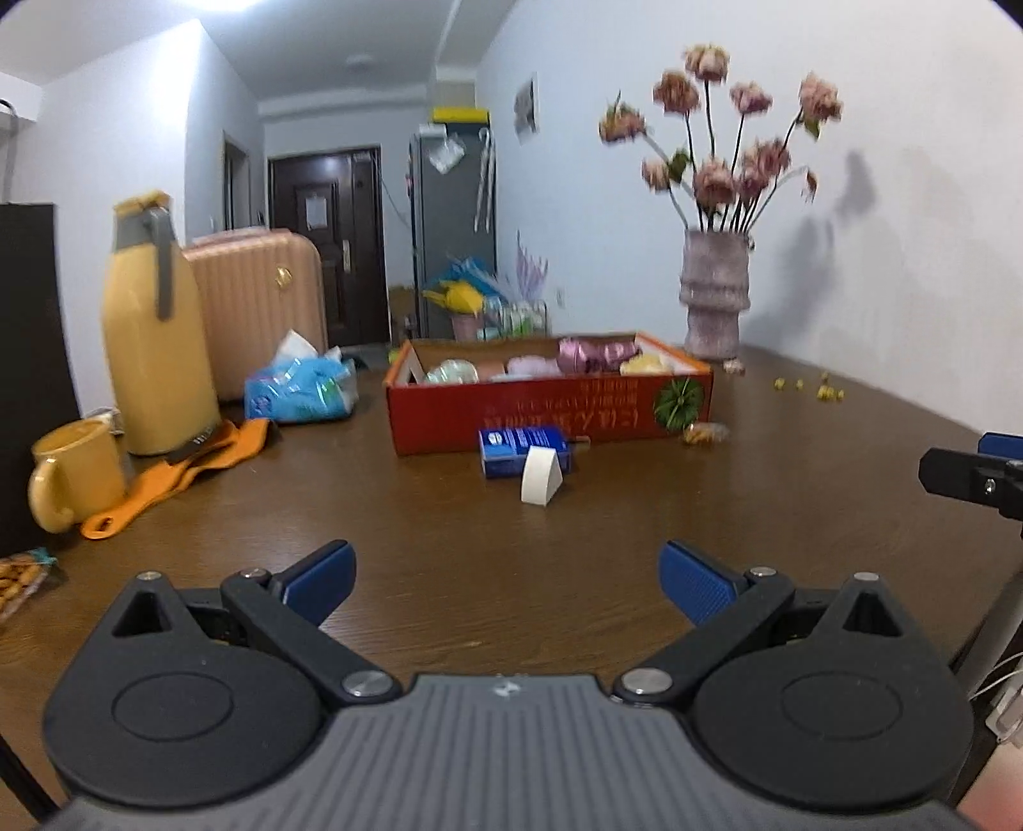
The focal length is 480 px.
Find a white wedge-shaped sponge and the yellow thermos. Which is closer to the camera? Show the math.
White wedge-shaped sponge: at (541, 477), depth ≈ 35.8 cm
Yellow thermos: at (160, 333), depth ≈ 42.4 cm
Depths: 35.8 < 42.4
Closer: white wedge-shaped sponge
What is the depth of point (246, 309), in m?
0.577
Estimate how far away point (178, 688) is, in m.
0.047
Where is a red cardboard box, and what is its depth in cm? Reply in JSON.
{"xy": [550, 410], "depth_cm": 44.7}
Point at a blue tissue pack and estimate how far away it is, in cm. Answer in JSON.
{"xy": [301, 390], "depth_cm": 52.6}
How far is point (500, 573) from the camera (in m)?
0.285
